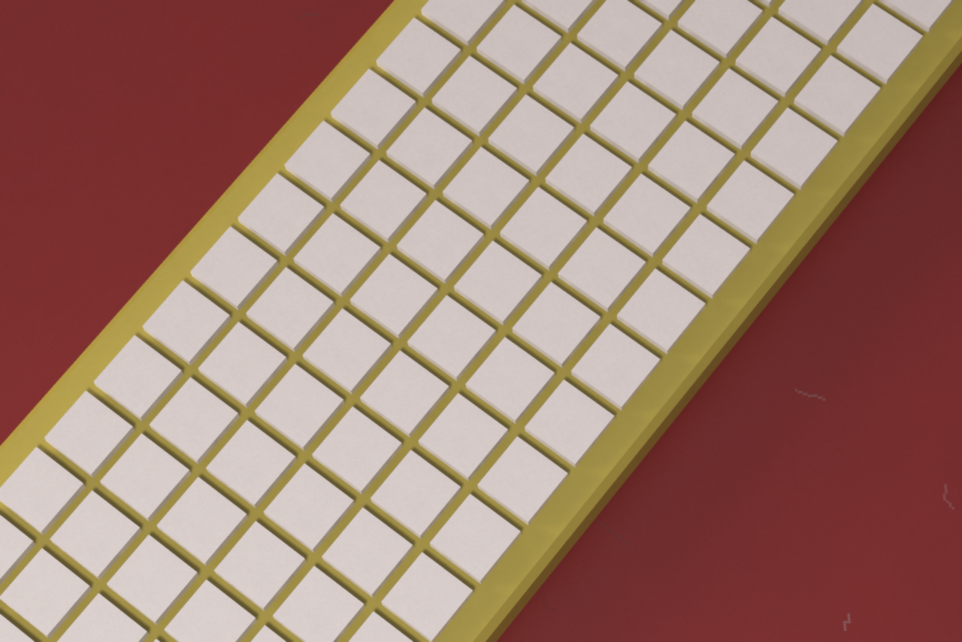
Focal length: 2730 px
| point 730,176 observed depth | 71.0 cm. |
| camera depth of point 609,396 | 68.7 cm. |
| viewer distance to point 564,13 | 72.7 cm. |
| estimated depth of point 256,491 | 68.3 cm. |
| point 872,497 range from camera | 69.1 cm. |
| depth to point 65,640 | 67.2 cm. |
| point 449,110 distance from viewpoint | 71.9 cm. |
